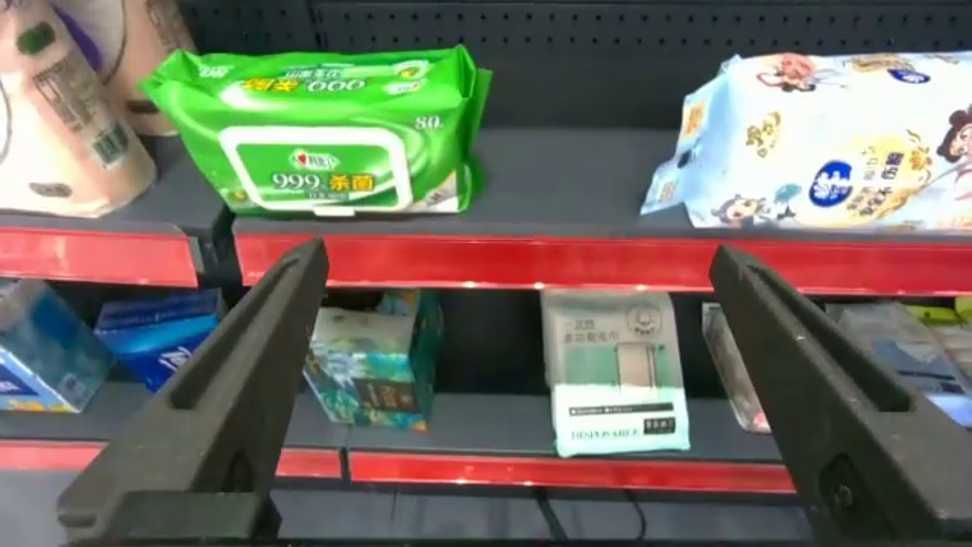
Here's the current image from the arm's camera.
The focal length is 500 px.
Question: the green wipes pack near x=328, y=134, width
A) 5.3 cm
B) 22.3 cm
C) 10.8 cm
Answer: C

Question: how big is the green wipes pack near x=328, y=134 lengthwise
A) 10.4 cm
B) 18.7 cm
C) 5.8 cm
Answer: B

